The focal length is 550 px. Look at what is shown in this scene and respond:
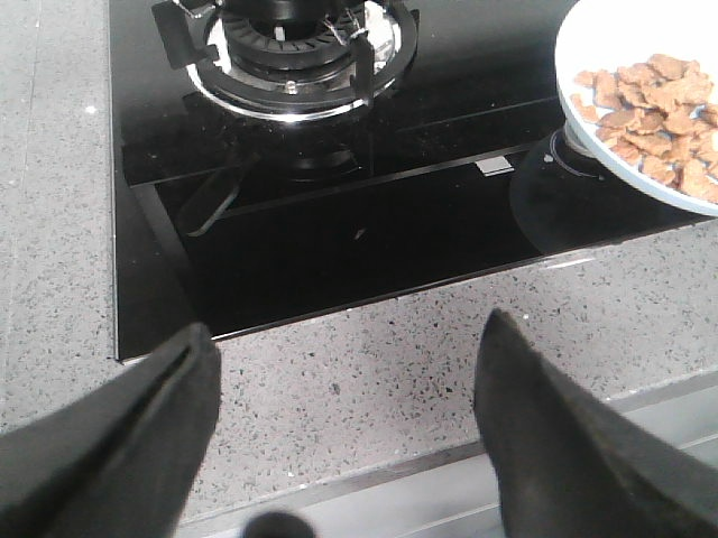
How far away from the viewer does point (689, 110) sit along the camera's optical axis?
0.33 m

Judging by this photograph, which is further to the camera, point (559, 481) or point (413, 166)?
point (413, 166)

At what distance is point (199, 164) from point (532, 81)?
9.96 inches

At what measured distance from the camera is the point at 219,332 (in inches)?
11.91

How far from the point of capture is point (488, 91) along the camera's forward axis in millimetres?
413

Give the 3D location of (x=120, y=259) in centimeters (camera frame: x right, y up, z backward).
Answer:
(-14.4, -0.9, -33.3)

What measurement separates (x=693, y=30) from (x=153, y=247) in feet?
1.21

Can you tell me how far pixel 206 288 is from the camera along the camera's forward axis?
0.32 metres

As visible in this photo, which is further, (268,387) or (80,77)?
(80,77)

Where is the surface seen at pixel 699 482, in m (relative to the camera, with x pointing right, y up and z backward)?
(0.040, -0.028, -0.065)

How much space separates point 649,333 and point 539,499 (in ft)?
0.81

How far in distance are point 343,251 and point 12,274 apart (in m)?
0.20

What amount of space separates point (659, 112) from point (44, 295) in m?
0.38

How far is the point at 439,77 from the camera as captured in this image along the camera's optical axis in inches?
16.67

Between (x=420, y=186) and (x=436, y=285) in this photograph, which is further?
(x=420, y=186)

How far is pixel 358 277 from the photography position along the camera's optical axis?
1.054ft

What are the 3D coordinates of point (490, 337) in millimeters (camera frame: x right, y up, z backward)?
(27, -20, -115)

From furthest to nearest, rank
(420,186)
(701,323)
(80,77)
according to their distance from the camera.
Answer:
(80,77)
(420,186)
(701,323)

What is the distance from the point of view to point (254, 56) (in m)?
0.40

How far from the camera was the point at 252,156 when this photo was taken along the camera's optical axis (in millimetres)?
378

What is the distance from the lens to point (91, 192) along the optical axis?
367mm

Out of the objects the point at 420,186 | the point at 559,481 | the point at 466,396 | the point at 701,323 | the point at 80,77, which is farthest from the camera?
the point at 80,77

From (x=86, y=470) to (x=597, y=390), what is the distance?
0.882 ft
